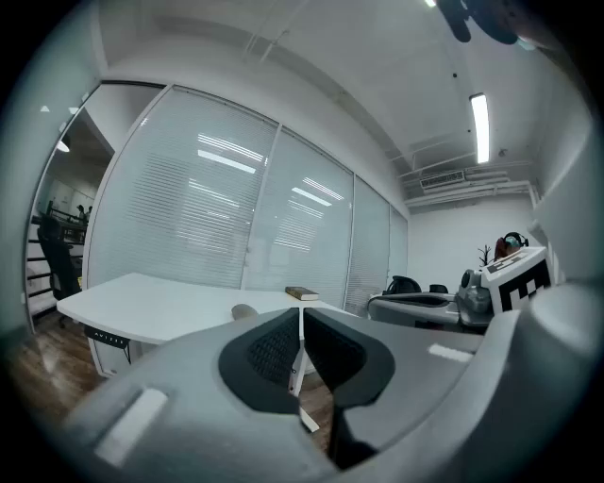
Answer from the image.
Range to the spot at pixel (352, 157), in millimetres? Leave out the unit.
1744
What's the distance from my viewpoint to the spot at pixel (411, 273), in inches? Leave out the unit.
108.1
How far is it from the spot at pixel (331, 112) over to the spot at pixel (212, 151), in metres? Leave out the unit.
1.732
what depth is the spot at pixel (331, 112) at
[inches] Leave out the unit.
62.7
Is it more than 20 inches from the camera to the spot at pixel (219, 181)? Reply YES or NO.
YES
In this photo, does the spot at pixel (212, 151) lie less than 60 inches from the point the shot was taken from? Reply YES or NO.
YES
